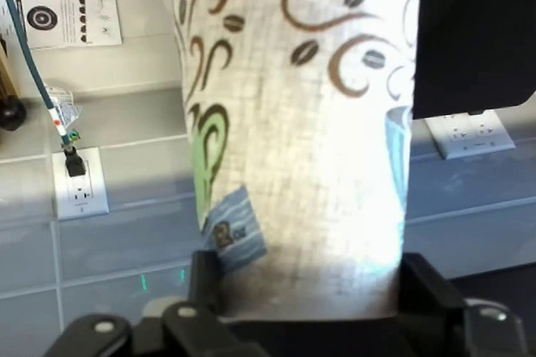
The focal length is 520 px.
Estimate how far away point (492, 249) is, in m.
0.741
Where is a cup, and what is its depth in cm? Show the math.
Position in the image: (304, 148)
Edge pixels: (191, 145), (409, 145)
Size in the image = 409 − 191 = 218 px
Actual size ≈ 6.3 cm
Depth = focal length × actual size ÷ size in the image = 520 × 6.3 ÷ 218 = 15.0 cm
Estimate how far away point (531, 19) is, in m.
0.564
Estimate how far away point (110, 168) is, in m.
0.755
